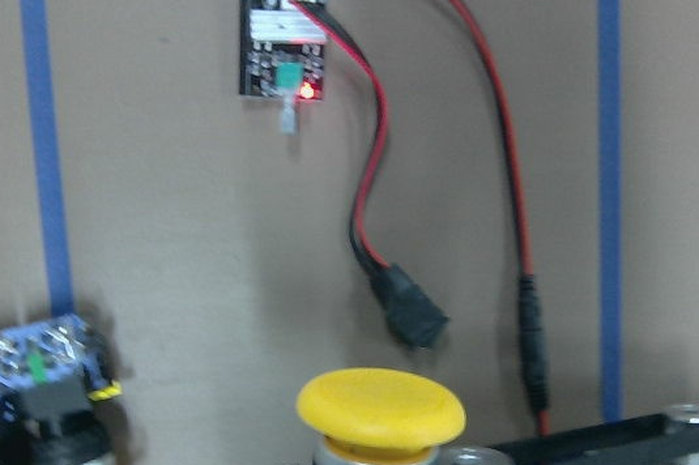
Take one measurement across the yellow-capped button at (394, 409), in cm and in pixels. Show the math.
True size ≈ 3.9 cm
Edges: (298, 397), (464, 419)
Size in the image = sqrt((464 - 298)^2 + (419 - 397)^2) = 167 px
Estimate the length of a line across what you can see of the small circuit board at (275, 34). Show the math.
True size ≈ 3.4 cm
Edges: (241, 34), (324, 35)
Size in the image = sqrt((324 - 241)^2 + (35 - 34)^2) = 83 px
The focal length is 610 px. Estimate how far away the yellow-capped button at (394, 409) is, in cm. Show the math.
Depth = focal length * true size / size in the image = 610 * 3.9 / 167 = 14.2 cm
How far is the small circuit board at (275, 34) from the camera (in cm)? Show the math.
Depth = focal length * true size / size in the image = 610 * 3.4 / 83 = 25.0 cm
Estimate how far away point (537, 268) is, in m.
0.27
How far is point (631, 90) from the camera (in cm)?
26.6
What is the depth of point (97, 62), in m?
0.25
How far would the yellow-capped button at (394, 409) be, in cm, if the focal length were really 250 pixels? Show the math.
Depth = focal length * true size / size in the image = 250 * 3.9 / 167 = 5.8 cm
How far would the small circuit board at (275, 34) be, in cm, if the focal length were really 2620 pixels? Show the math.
Depth = focal length * true size / size in the image = 2620 * 3.4 / 83 = 107.3 cm
